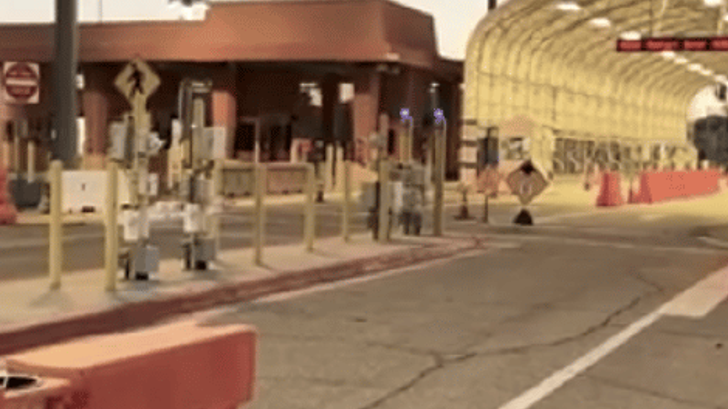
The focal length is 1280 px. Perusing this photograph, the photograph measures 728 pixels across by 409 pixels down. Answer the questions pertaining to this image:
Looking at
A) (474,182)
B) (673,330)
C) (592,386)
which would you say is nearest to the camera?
(592,386)

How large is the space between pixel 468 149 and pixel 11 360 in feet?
140

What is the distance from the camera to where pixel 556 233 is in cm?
2576

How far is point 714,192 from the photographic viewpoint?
56125 millimetres

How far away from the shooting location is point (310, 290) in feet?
47.7

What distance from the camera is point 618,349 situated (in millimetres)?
10865

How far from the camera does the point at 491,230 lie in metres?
26.3

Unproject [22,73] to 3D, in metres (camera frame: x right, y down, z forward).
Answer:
(-4.91, -1.88, 18.27)

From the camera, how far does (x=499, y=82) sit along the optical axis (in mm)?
50894

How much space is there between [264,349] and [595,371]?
2630mm

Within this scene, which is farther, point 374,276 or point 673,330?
point 374,276

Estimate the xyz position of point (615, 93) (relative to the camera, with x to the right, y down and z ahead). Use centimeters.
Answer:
(1468, -646, 7436)

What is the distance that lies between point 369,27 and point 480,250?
26.3 m

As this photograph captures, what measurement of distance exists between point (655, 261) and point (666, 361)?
9.72 m

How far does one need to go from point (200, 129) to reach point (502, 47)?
37.7 meters

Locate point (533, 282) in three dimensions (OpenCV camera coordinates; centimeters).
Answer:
(213, 98, 1608)

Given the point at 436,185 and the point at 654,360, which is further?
the point at 436,185

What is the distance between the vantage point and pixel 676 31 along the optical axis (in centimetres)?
6136

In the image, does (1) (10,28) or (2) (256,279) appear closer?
(2) (256,279)

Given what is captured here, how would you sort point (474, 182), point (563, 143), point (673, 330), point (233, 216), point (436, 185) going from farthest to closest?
point (563, 143) → point (474, 182) → point (233, 216) → point (436, 185) → point (673, 330)

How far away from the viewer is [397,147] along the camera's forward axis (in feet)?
165

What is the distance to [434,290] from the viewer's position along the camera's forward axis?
588 inches

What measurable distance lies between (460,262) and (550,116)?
42.3m
